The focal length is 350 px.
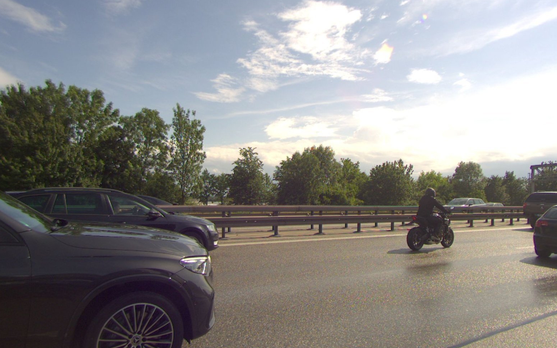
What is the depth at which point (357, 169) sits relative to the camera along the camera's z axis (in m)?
65.7

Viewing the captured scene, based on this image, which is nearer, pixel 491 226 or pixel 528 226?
pixel 528 226

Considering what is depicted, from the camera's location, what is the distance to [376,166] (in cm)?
5304

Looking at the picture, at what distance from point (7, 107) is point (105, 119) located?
25.9 ft

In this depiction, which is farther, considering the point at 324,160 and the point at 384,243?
the point at 324,160

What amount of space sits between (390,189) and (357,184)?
616 centimetres

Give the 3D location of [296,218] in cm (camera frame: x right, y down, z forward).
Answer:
(65, 154, 1260)

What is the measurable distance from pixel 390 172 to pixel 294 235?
1707 inches

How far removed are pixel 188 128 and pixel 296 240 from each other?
28164 mm

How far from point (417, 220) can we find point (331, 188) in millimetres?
38170

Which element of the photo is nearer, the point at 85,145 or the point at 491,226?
the point at 491,226

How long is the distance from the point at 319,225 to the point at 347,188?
3403 cm

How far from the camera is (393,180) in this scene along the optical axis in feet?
167

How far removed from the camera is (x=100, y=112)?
32.7 metres

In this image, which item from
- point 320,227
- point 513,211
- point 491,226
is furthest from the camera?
point 513,211

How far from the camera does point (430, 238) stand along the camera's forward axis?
33.7 feet

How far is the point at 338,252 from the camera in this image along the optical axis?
8.48 m

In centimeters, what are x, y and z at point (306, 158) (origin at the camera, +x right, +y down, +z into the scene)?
(361, -187, 4604)

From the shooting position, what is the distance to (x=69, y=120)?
32620mm

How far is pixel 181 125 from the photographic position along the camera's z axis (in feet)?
121

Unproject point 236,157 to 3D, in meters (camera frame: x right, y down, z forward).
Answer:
(-6.18, -2.27, 52.11)

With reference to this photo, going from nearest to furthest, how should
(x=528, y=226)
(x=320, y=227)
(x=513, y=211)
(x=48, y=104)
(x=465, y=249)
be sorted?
(x=528, y=226) → (x=465, y=249) → (x=320, y=227) → (x=513, y=211) → (x=48, y=104)

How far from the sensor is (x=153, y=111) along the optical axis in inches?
1464
